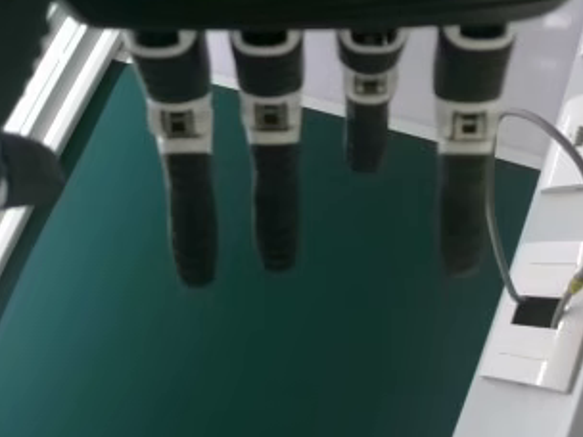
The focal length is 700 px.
### Need to know the nearer one: the surface at <139, 152> or the surface at <526, 399>. Answer in JSON.
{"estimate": "surface at <526, 399>"}

### Please compare the surface at <572, 167> and the surface at <553, 68> and say which is nearer to the camera. Answer in JSON.
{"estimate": "surface at <572, 167>"}

### what is distance of the surface at <332, 106> to the camera
Give it in meters. Answer in JSON.
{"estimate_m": 0.679}

### depth of the surface at <129, 359>
Give it in meters. Answer in JSON.
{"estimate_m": 0.607}

